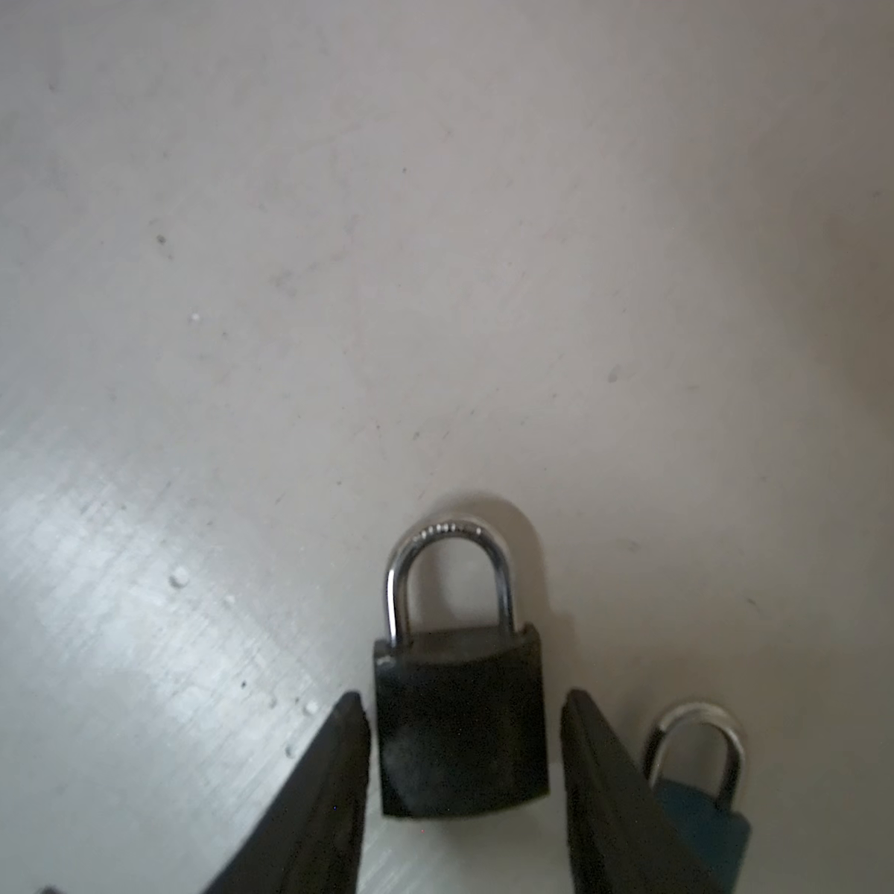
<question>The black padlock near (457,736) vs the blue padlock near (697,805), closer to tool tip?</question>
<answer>The black padlock</answer>
